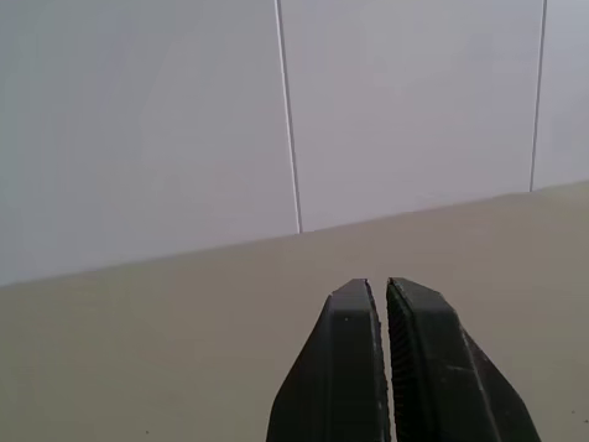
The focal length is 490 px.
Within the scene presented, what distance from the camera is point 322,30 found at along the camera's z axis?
0.611 meters

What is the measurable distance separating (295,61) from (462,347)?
58.2 centimetres

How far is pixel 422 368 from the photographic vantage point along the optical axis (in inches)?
2.60

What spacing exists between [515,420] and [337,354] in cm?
2.5

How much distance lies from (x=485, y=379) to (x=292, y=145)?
0.587 m

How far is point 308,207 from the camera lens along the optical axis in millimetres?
668

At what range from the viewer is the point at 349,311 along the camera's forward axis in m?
0.078

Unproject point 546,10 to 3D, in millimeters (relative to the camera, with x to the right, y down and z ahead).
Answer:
(367, -309, 707)

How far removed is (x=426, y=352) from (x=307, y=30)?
0.592 meters

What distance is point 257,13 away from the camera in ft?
1.920

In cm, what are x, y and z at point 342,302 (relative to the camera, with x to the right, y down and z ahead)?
(0.8, 1.4, 8.2)

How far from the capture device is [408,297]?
8.2cm

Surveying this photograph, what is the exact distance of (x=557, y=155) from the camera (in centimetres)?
78.0

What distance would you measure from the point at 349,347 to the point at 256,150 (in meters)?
0.572

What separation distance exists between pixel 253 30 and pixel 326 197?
22.6 cm

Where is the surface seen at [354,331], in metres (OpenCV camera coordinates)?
(0.009, 0.017, 0.073)

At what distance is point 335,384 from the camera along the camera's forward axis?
0.210ft

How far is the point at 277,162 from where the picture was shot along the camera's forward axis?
64.1 centimetres
